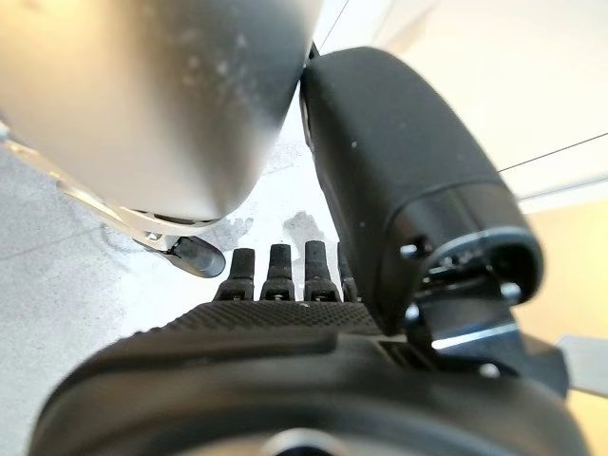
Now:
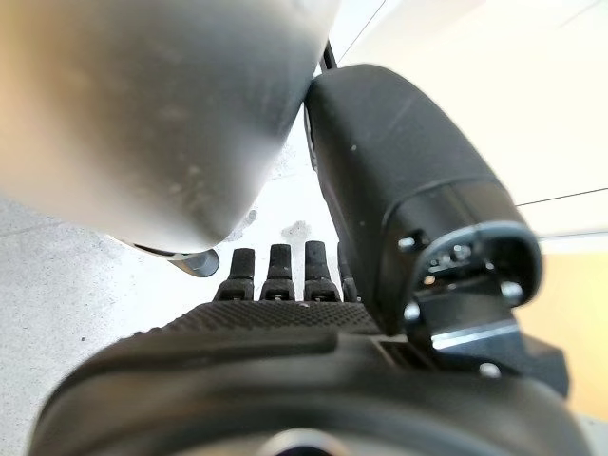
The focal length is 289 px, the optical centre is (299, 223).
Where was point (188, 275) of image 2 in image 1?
[196, 277]
